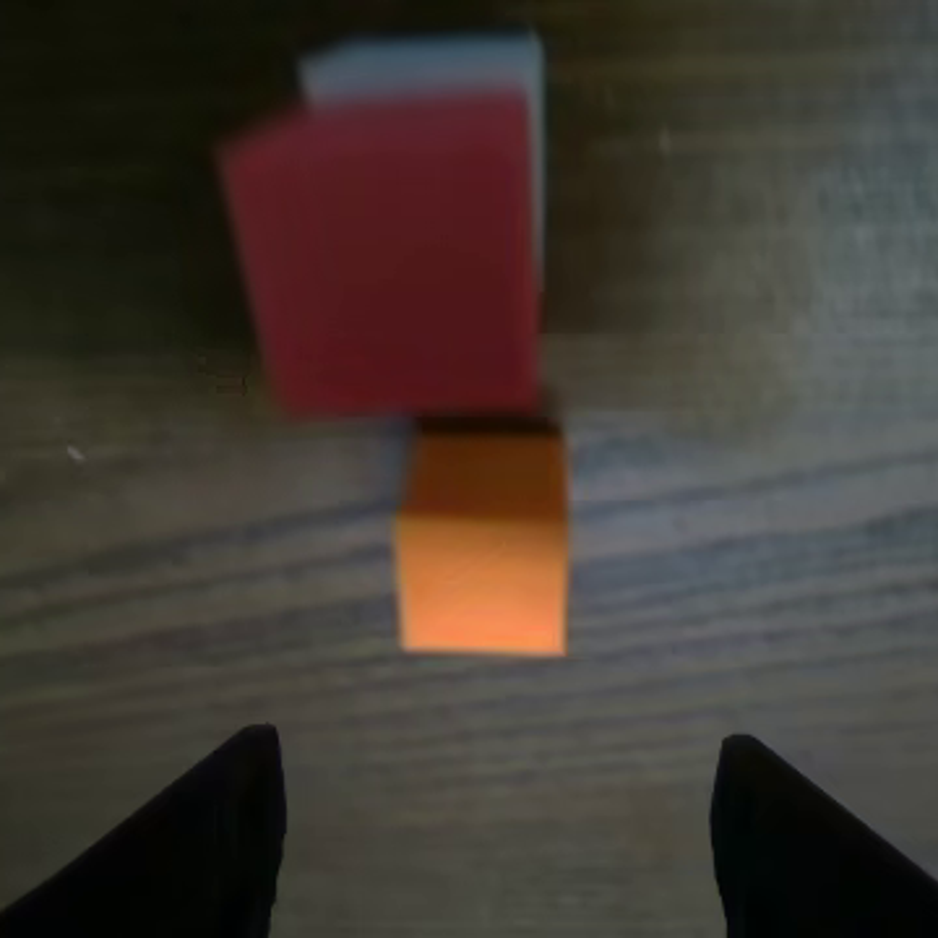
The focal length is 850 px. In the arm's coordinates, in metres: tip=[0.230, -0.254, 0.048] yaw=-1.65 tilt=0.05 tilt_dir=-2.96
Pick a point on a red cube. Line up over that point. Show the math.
Red cube: at (389, 248)
Going straight down, the gripper lands at: (500, 591)
Offset right in the picture ≈ -0.009 m
Offset up in the picture ≈ 0.058 m
Picture right, in the arm's axes = (cos(yaw), sin(yaw)) = (cos(-1.65), sin(-1.65)) = (-0.079, -0.997)
Picture up, in the arm's axes = (-sin(yaw), cos(yaw)) = (0.997, -0.079)
Move = offset right · picture right + offset up · picture up = -0.009 · (-0.079, -0.997) + 0.058 · (0.997, -0.079) = (0.059, 0.004) m
Goal = tip + move = (0.230, -0.254) + (0.059, 0.004) = (0.289, -0.250) m
Length of the move = √(0.059² + 0.004²) = 0.059 m
Already lined up (within 0.02 m)? 0.059 ≥ 0.02, so no
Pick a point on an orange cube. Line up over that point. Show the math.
Orange cube: at (483, 543)
Going straight down, the gripper lands at: (500, 591)
Offset right in the picture ≈ -0.003 m
Offset up in the picture ≈ 0.009 m
Picture right, in the arm's axes = (cos(yaw), sin(yaw)) = (cos(-1.65), sin(-1.65)) = (-0.079, -0.997)
Picture up, in the arm's axes = (-sin(yaw), cos(yaw)) = (0.997, -0.079)
Move = offset right · picture right + offset up · picture up = -0.003 · (-0.079, -0.997) + 0.009 · (0.997, -0.079) = (0.009, 0.002) m
Goal = tip + move = (0.230, -0.254) + (0.009, 0.002) = (0.239, -0.252) m
Length of the move = √(0.009² + 0.002²) = 0.009 m
Already lined up (within 0.02 m)? 0.009 < 0.02, so yes
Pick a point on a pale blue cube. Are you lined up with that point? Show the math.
Pale blue cube: at (428, 63)
Going straight down, the gripper lands at: (500, 591)
Offset right in the picture ≈ -0.009 m
Offset up in the picture ≈ 0.071 m
Picture right, in the arm's axes = (cos(yaw), sin(yaw)) = (cos(-1.65), sin(-1.65)) = (-0.079, -0.997)
Picture up, in the arm's axes = (-sin(yaw), cos(yaw)) = (0.997, -0.079)
Move = offset right · picture right + offset up · picture up = -0.009 · (-0.079, -0.997) + 0.071 · (0.997, -0.079) = (0.071, 0.003) m
Goal = tip + move = (0.230, -0.254) + (0.071, 0.003) = (0.301, -0.251) m
Length of the move = √(0.071² + 0.003²) = 0.071 m
Lined up (within 0.02 m)? 0.071 ≥ 0.02, so no
